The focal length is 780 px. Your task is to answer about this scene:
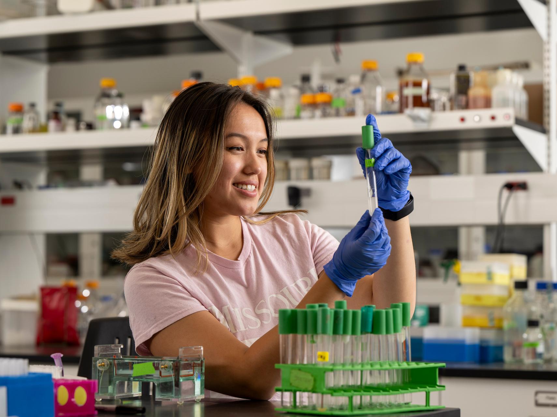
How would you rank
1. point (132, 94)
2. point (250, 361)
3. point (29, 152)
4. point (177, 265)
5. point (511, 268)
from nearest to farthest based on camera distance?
1. point (250, 361)
2. point (177, 265)
3. point (511, 268)
4. point (29, 152)
5. point (132, 94)

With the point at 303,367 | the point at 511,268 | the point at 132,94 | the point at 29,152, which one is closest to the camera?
the point at 303,367

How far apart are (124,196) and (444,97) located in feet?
4.53

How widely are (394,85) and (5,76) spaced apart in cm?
237

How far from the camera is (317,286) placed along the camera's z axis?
1.39 meters

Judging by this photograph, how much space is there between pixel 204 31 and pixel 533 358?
1728 millimetres

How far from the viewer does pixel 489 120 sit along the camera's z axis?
2.66 metres

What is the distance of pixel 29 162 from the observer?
3710mm

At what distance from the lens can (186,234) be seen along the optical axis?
1673 mm

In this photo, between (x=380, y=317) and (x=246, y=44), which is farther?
(x=246, y=44)

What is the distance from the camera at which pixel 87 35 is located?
3.26m

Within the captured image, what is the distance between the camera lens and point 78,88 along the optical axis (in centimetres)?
617

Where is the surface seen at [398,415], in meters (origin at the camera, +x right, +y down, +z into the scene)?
(0.17, 0.30, 1.12)

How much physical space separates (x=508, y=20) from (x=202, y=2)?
117cm

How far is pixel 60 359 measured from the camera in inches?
53.1

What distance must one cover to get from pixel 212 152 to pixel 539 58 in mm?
4101

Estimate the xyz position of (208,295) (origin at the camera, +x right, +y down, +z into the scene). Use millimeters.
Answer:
(-144, 179, 1601)

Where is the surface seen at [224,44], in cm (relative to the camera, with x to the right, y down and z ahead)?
(-21, -66, 311)

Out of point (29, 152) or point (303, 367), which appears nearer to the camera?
point (303, 367)

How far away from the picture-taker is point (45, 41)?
3.40m

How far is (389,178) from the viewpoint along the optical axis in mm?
1512

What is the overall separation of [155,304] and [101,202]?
1.91 m
